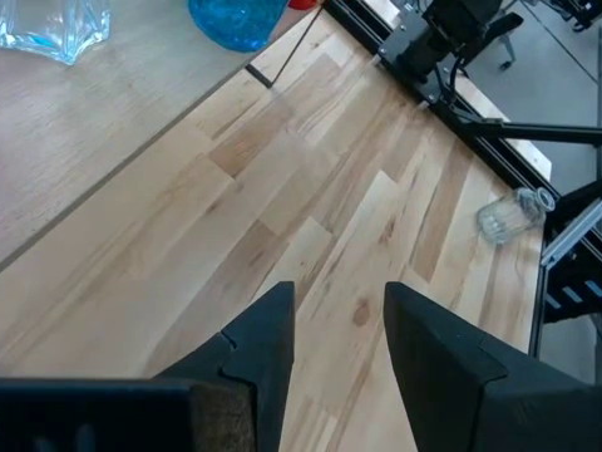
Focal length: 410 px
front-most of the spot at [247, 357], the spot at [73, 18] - The spot at [247, 357]
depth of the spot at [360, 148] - 0.555 m
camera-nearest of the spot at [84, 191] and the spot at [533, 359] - The spot at [533, 359]
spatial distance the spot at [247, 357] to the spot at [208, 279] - 0.319 m
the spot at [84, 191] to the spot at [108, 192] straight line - 0.168 m
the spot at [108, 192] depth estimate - 0.362 m
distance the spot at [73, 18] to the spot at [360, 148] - 0.386 m
